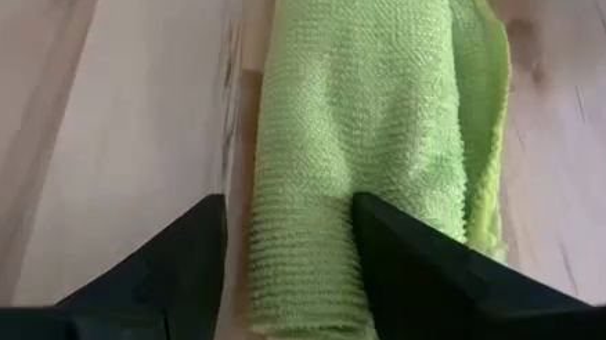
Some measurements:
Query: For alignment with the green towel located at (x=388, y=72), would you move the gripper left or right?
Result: right
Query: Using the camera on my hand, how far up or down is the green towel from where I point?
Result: up 3.1 centimetres
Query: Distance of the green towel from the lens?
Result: ~11.4 centimetres
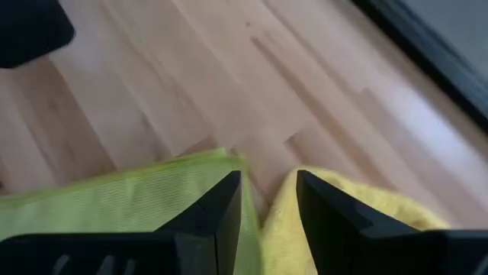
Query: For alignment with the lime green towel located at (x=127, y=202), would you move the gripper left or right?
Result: left
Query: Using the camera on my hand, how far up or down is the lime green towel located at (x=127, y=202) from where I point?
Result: down 6.3 centimetres
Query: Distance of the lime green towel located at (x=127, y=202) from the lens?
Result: ~20.0 centimetres
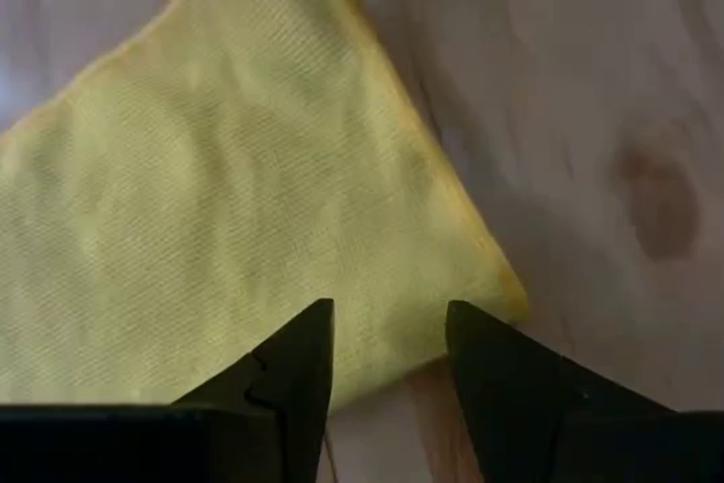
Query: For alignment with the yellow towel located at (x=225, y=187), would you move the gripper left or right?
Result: left
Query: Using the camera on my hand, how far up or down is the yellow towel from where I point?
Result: up 2.5 centimetres
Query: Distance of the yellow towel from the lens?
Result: ~14.3 centimetres
